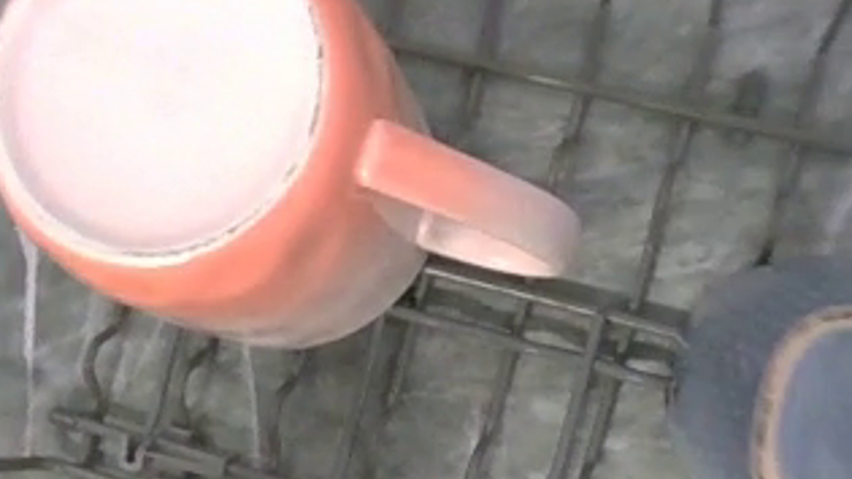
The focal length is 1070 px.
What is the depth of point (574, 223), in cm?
25.4
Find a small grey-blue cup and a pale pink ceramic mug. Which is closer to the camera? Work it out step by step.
Small grey-blue cup: at (837, 423), depth ~ 18.7 cm
Pale pink ceramic mug: at (206, 139), depth ~ 21.0 cm
Comparison: 18.7 < 21.0
Closer: small grey-blue cup
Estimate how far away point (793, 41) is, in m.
0.28
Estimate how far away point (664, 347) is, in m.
0.29
